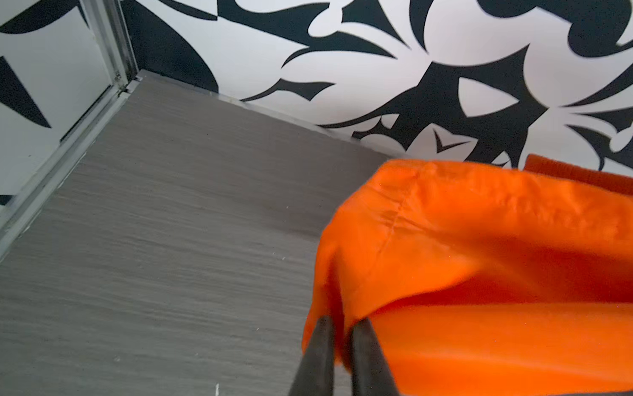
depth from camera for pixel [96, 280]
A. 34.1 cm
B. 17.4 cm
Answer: A.
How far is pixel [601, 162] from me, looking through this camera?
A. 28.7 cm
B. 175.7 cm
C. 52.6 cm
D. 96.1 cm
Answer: C.
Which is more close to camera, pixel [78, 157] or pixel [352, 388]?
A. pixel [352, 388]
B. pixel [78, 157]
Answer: A.
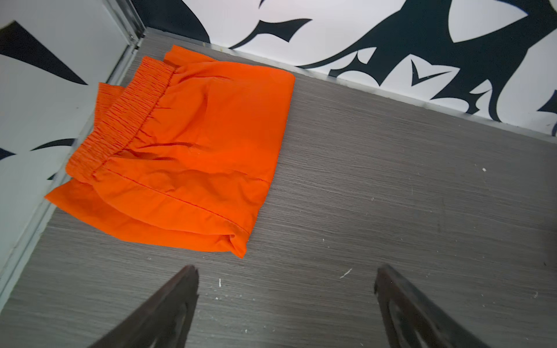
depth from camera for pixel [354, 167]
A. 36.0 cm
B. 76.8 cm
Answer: A.
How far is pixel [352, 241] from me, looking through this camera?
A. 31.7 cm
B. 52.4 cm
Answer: A.
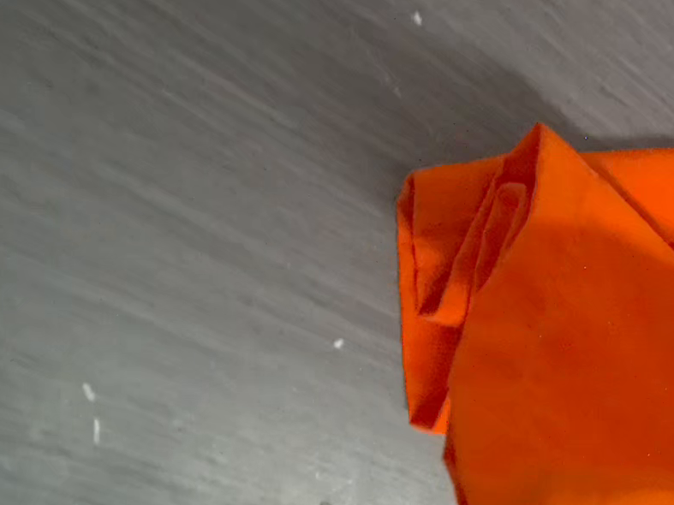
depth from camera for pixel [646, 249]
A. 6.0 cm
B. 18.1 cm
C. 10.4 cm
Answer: B.
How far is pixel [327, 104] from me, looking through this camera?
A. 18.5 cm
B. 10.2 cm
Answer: A.
